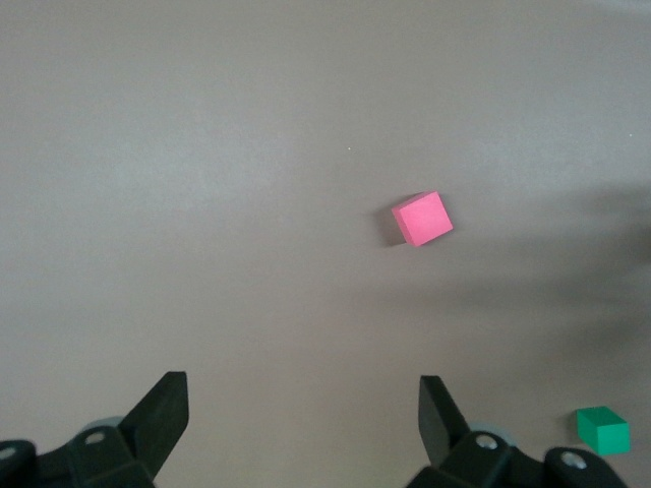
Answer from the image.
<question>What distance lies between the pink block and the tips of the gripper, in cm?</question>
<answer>42.7 centimeters.</answer>
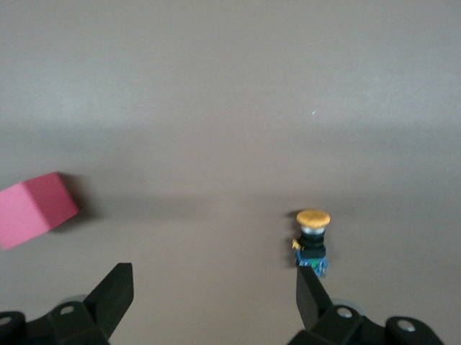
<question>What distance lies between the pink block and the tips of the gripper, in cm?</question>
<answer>24.0 centimeters.</answer>
